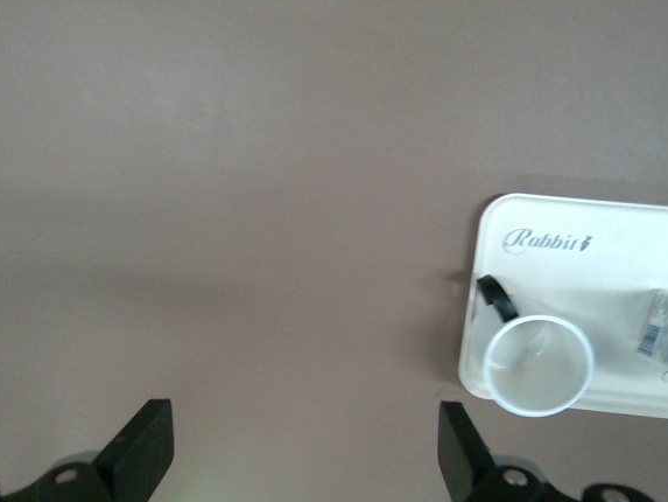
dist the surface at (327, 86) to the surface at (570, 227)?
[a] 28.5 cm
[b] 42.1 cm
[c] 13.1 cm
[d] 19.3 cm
[a]
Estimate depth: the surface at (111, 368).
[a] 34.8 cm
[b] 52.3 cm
[b]
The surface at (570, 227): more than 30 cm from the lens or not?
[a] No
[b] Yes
[b]
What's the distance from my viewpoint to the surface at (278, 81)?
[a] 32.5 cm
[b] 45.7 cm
[b]
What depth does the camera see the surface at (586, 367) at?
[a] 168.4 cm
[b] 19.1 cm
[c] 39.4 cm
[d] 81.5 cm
[c]
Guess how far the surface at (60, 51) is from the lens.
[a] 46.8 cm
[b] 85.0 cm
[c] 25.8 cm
[a]
